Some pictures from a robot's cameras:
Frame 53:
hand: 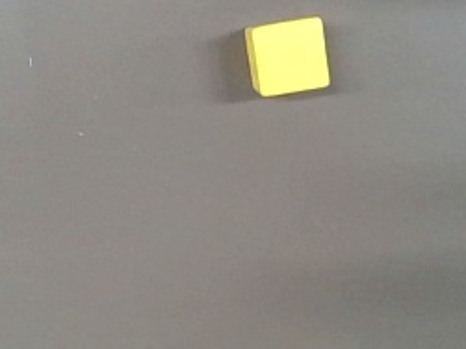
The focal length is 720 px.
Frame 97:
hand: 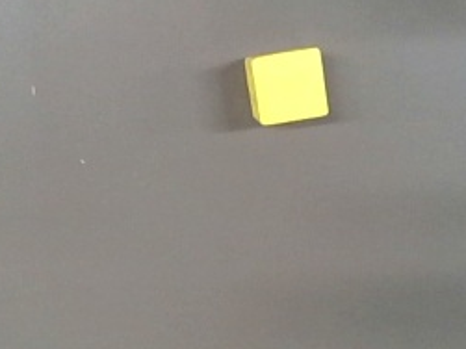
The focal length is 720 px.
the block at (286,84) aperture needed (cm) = 5.4
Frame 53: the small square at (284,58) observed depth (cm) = 50.5
